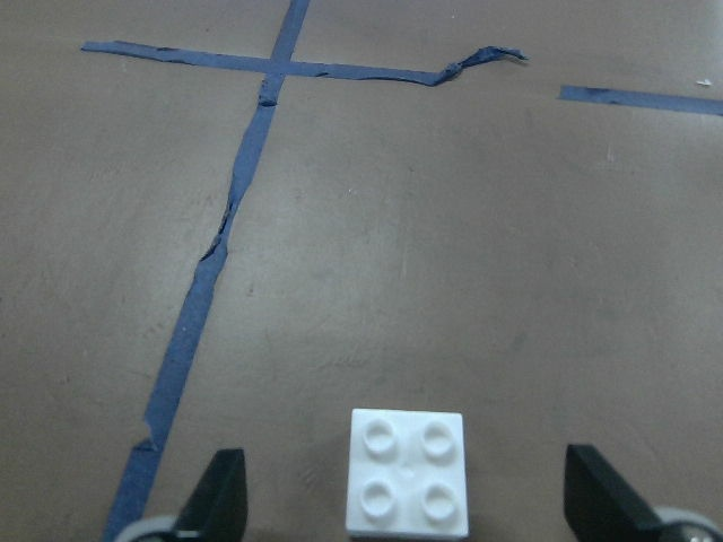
I want to know the distance between the gripper fingertips and the block. Answer in cm. -> Around 1.9 centimetres.
